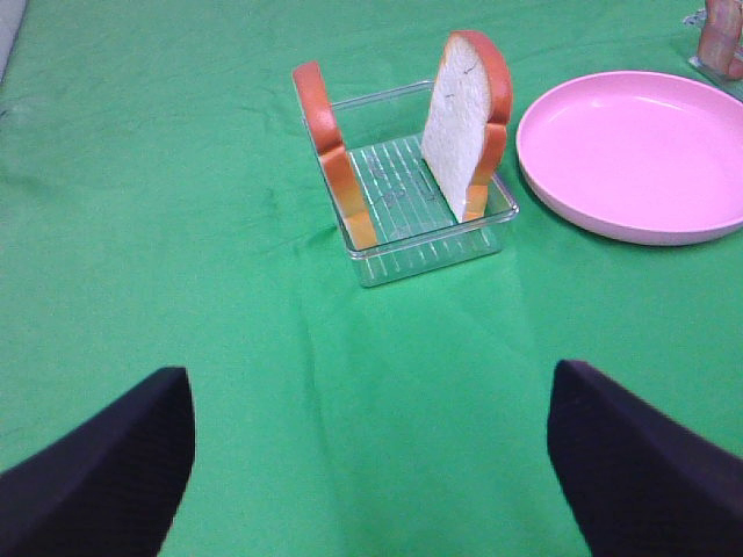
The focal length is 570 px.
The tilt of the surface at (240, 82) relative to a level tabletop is 0 deg.
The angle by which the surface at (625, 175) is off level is 1 deg.
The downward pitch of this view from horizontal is 51 deg.
